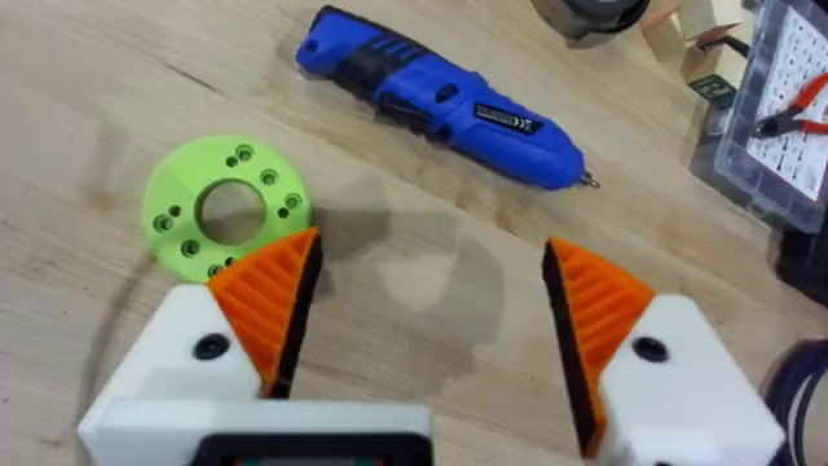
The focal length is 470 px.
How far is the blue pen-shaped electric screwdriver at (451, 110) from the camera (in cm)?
29.1
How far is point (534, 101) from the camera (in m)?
0.360
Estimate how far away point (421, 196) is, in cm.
32.5
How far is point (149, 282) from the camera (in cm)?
26.6
